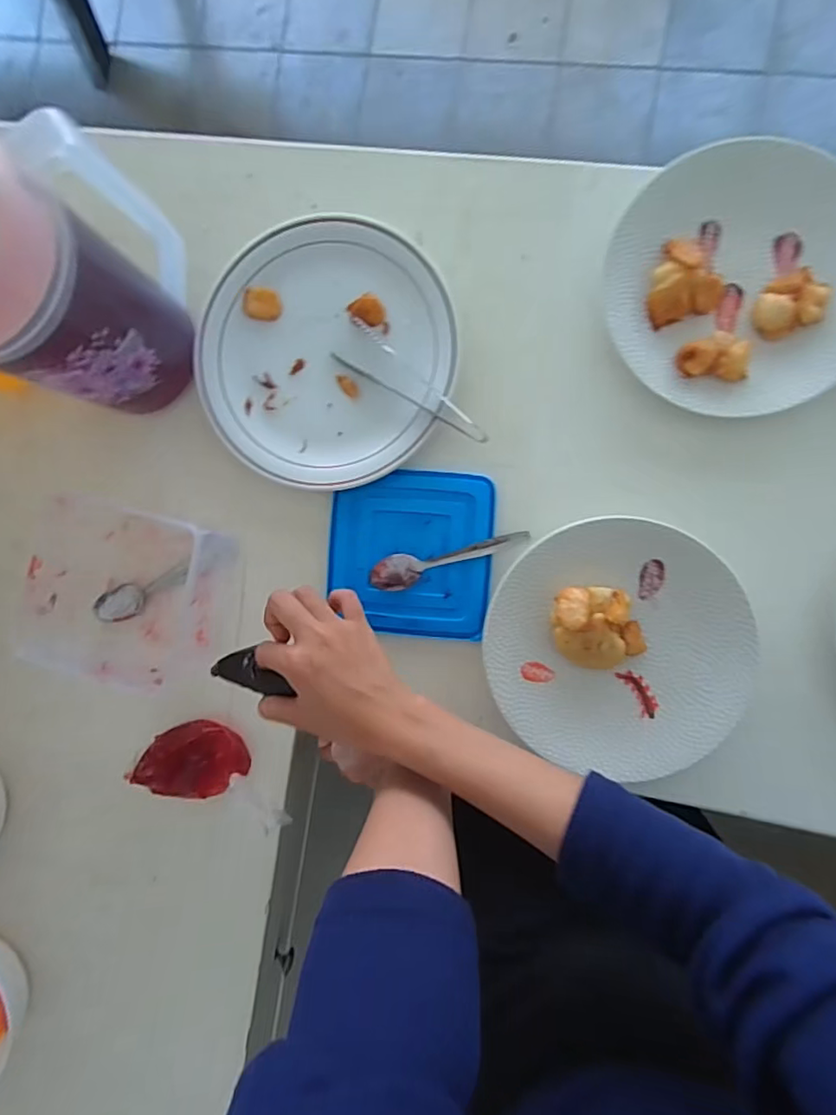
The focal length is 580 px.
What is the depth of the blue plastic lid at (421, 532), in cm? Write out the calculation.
Edges: (411, 470), (411, 636)
True size parallel to the image plane: about 14.0 cm
Size in pixels = 636 - 470 = 166 px
Depth = focal length * true size / size in pixels = 580 * 14.0 / 166 = 48.9 cm
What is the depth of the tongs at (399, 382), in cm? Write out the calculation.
Edges: (332, 349), (487, 437)
True size parallel to the image plane: about 14.3 cm
Size in pixels = sqrt((487 - 332)^2 + (437 - 349)^2) = 178 px
Depth = focal length * true size / size in pixels = 580 * 14.3 / 178 = 46.6 cm
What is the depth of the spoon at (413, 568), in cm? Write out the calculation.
Edges: (370, 583), (526, 531)
True size parallel to the image plane: about 13.6 cm
Size in pixels = sqrt((526 - 370)^2 + (583 - 531)^2) = 164 px
Depth = focal length * true size / size in pixels = 580 * 13.6 / 164 = 48.1 cm
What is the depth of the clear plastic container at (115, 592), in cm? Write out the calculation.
Edges: (25, 574), (237, 624)
True size parallel to the image plane: about 18.0 cm
Size in pixels = sqrt((237 - 25)^2 + (624 - 574)^2) = 218 px
Depth = focal length * true size / size in pixels = 580 * 18.0 / 218 = 47.9 cm
